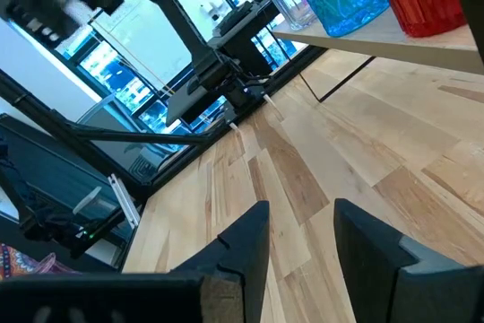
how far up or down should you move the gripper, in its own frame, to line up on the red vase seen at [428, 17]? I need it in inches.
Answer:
Up: 2.8 inches.
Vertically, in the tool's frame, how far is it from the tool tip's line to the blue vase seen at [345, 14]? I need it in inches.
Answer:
Up: 3.2 inches.
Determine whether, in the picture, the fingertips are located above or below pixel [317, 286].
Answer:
Above.
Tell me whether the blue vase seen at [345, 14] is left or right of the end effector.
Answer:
Right.
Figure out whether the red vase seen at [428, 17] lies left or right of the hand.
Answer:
Right.
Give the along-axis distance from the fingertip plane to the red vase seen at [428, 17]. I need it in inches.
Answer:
2.0 inches.
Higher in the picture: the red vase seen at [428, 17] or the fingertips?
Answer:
The red vase seen at [428, 17].
